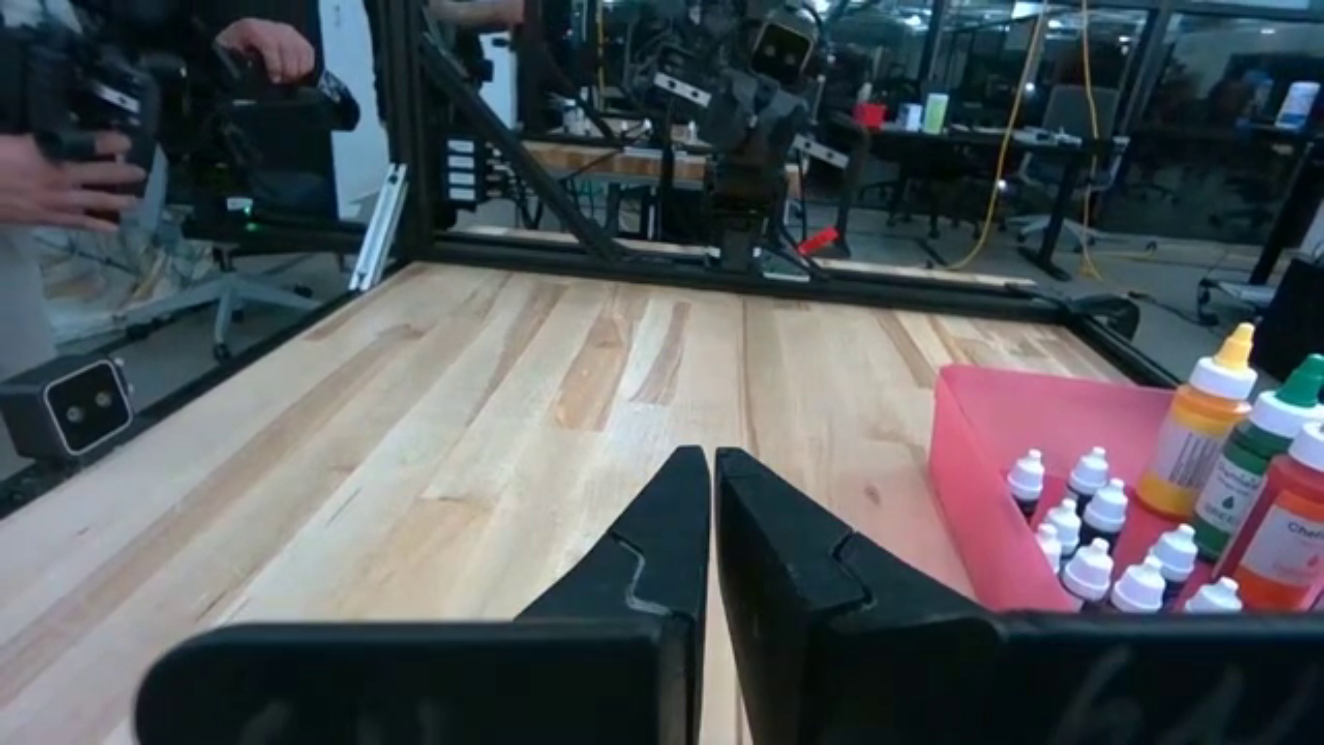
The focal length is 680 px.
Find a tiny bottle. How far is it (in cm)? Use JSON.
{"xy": [1027, 472], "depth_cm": 36.6}
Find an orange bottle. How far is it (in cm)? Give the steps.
Pixel: (1211, 406)
Edge pixels: (1152, 510), (1252, 328)
Apparent size = sqrt((1252 - 1152)^2 + (510 - 328)^2) = 208 px
Physical size ≈ 11.7 cm
Depth = focal length * physical size / apparent size = 680 * 11.7 / 208 = 38.2 cm
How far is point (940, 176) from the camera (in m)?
3.637
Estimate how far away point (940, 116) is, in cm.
325.6
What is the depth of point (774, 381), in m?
0.545
